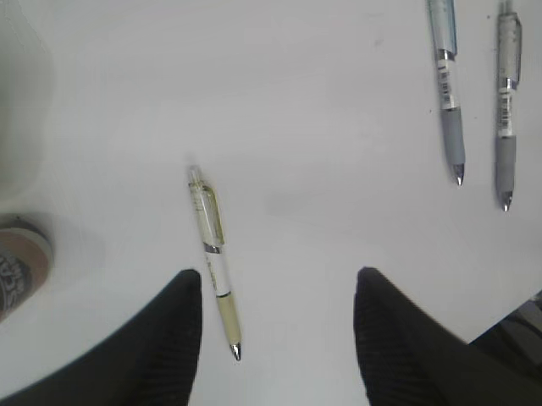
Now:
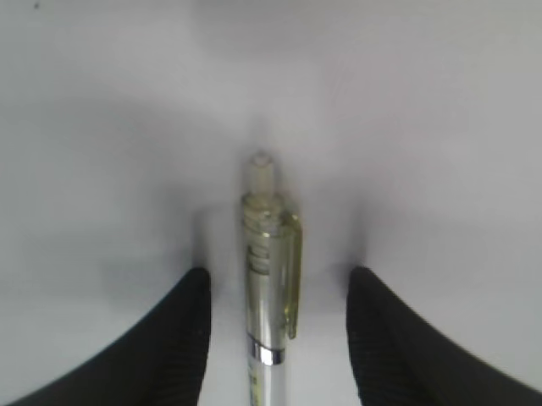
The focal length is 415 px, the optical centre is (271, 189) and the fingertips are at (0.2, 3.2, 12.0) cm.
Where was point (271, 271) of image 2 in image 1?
[204, 209]
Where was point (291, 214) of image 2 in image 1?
[208, 187]
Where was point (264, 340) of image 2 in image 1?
[210, 241]
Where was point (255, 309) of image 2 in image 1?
[202, 228]
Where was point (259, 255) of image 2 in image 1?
[198, 203]
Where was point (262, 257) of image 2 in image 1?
[199, 204]
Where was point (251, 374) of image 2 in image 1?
[207, 262]
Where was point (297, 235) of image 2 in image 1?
[211, 194]
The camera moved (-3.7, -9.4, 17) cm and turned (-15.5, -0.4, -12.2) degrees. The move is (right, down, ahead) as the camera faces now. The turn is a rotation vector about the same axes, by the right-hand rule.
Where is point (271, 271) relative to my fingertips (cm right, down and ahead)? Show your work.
Same point in image 1: (204, 209)
Lens distortion: small
With the camera's turn undone = (204, 209) rotated by (15.5, 0.4, 12.2) degrees = (215, 81)
Shift in y = 81 − 271 = -190 px
Pixels from centre = 81 − 189 = -108 px
Depth = (focal length × move down − pixels from centre × move ahead) / shift = (415 × (-9.4) − (-108) × 17) / (-190) = (-3901 − (-1836)) / (-190) = -2065 / (-190) = 10.9 cm
Right of the camera = (x − centre x) × depth / focal length = (271 − 271) × 10.9 / 415 = 0.0 cm
Down from the camera = (y − centre y) × depth / focal length = (271 − 189) × 10.9 / 415 = 2.2 cm
From the fingertips = (right, down, depth) − fingertips = (0.0, 2.2, 10.9) − (0.2, 3.2, 12.0) = (-0.2, -1.0, -1.1) cm
If I closed now, would that point be between the fingertips? maybe
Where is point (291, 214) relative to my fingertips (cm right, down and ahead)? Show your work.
Same point in image 1: (208, 187)
Lens distortion: small
With the camera's turn undone = (208, 187) rotated by (15.5, 0.4, 12.2) degrees = (223, 59)
Shift in y = 59 − 214 = -155 px
Pixels from centre = 59 − 189 = -130 px
Depth = (focal length × move down − pixels from centre × move ahead) / shift = (415 × (-9.4) − (-130) × 17) / (-155) = (-3901 − (-2210)) / (-155) = -1691 / (-155) = 10.9 cm
Right of the camera = (x − centre x) × depth / focal length = (291 − 271) × 10.9 / 415 = 0.5 cm
Down from the camera = (y − centre y) × depth / focal length = (214 − 189) × 10.9 / 415 = 0.7 cm
From the fingertips = (right, down, depth) − fingertips = (0.5, 0.7, 10.9) − (0.2, 3.2, 12.0) = (0.3, -2.5, -1.1) cm
If I closed now, would that point be between the fingertips? no
